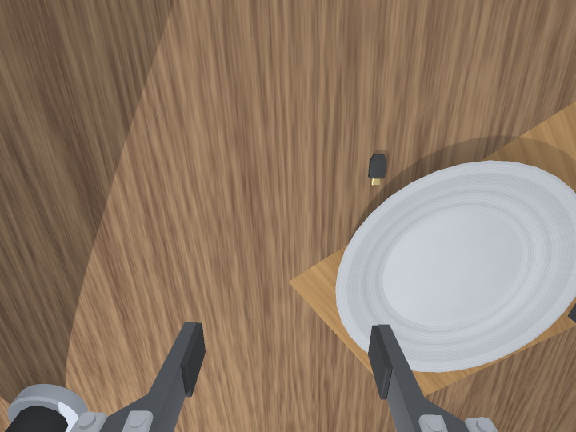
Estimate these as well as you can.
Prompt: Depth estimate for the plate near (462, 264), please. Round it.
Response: 14 inches

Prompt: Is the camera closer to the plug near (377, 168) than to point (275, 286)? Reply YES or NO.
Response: YES

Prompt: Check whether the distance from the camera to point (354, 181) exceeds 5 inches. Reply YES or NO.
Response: YES

